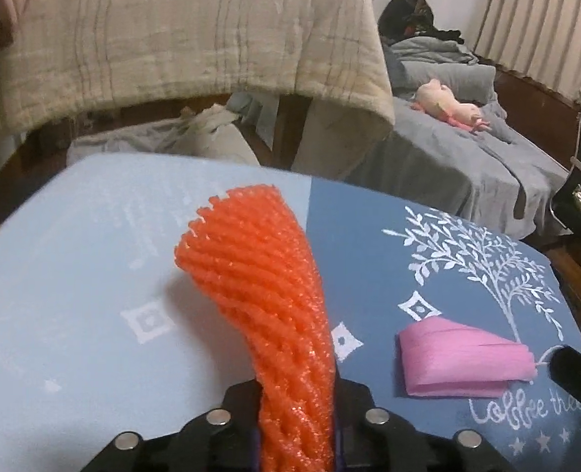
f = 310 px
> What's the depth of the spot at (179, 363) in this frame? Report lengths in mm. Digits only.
130
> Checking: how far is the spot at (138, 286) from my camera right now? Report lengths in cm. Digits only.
16
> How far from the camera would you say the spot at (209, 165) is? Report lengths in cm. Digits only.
29
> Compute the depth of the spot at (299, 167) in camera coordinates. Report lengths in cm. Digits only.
62
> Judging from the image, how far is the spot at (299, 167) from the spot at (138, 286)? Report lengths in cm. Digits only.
51
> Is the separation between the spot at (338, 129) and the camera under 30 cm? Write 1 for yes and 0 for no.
0
